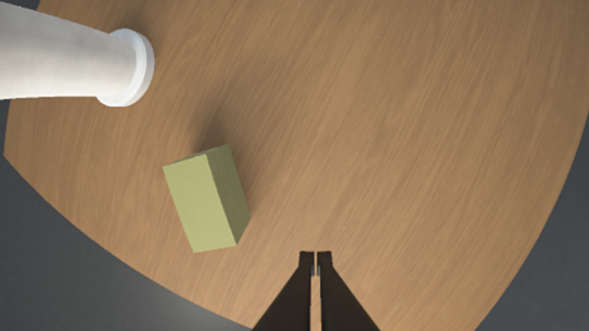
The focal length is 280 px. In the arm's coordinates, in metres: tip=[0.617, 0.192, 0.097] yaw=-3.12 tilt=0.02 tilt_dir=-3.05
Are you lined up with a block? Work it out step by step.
Block: pixel (208, 199)
Going straight down, the gripper lands at: (312, 185)
Error right in the image ≈ -0.088 m
Error up in the image ≈ 0.006 m (measured in the arm's xy plane; from this camera angle, the point appears below the landing spot)
Image right, in the arm's axes = (cos(yaw), sin(yaw)) = (cos(-3.12), sin(-3.12)) = (-1.000, -0.022)
Image up, in the arm's axes = (-sin(yaw), cos(yaw)) = (0.022, -1.000)
Move = error right * image right + error up * image up = -0.088 * (-1.000, -0.022) + 0.006 * (0.022, -1.000) = (0.088, -0.004) m
Target = tip + move = (0.617, 0.192) + (0.088, -0.004) = (0.705, 0.188) m
Length of the move = sqrt(0.088^2 + (-0.004)^2) = 0.088 m
Lined up (within 0.02 m)? 0.088 >= 0.02, so no
